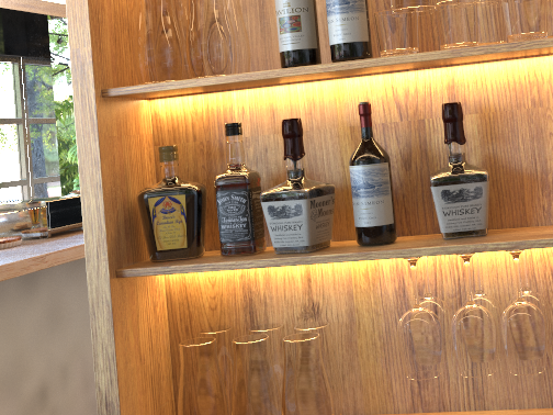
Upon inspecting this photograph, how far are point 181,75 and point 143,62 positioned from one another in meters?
0.09

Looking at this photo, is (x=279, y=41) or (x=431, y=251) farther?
(x=279, y=41)

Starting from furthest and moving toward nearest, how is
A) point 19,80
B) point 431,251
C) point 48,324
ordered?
point 19,80, point 48,324, point 431,251

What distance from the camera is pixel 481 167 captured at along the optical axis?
78.5 inches

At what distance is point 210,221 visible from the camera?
7.53 ft

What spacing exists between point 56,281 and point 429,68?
3030mm

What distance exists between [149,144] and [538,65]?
909 mm

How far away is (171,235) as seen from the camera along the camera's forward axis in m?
2.16

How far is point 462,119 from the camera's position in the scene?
1.99 meters

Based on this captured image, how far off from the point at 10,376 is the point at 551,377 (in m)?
2.89

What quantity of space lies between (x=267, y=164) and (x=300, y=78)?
245 mm

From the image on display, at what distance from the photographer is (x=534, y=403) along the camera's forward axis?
2.08 m

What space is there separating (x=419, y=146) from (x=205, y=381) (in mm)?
661

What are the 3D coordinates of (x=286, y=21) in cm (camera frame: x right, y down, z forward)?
(2, -39, 201)

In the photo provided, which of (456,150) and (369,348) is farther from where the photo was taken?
(369,348)

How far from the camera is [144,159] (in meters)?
2.28

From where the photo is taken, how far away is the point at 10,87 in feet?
37.8

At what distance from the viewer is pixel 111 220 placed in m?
2.14

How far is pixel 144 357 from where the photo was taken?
7.37 feet

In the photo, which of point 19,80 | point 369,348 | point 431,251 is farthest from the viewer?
point 19,80

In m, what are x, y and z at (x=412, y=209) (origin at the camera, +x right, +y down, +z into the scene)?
(0.30, 0.00, 2.13)

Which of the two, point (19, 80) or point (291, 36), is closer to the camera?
point (291, 36)

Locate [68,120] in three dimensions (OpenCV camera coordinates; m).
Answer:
(-2.41, -1.04, 11.79)
